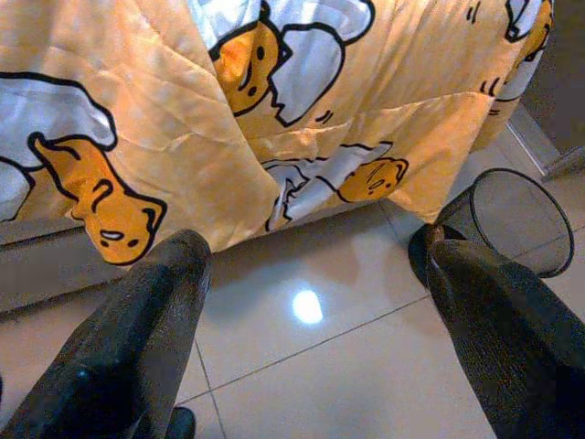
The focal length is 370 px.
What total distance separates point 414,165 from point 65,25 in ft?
1.68

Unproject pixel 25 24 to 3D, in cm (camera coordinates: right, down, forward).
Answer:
(-17.3, -12.6, 24.3)

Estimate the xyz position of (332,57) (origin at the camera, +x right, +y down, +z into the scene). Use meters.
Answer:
(0.042, -0.163, 0.375)

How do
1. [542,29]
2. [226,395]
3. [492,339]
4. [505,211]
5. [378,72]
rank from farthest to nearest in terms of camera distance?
[505,211] → [226,395] → [542,29] → [378,72] → [492,339]

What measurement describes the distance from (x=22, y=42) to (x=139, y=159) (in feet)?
0.34

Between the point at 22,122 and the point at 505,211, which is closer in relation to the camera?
the point at 22,122

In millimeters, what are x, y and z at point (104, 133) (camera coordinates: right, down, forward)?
(-152, -69, 302)

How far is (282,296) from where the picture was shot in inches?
31.39

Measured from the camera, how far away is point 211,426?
0.66 meters

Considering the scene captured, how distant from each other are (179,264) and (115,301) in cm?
1.6

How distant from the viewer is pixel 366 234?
895 mm

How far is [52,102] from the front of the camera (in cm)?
28.7

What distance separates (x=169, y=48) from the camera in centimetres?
26.3

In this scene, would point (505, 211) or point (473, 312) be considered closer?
point (473, 312)

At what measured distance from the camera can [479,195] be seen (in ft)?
2.68

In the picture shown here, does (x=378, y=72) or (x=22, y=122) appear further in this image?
(x=378, y=72)

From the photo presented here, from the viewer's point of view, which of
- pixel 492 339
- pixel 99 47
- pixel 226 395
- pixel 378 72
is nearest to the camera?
pixel 492 339

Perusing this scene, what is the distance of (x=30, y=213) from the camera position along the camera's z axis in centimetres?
36.7

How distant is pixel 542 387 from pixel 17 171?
1.267 ft

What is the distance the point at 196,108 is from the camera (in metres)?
0.29

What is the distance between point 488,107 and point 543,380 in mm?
568

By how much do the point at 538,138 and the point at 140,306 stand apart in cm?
137.9

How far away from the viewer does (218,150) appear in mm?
337
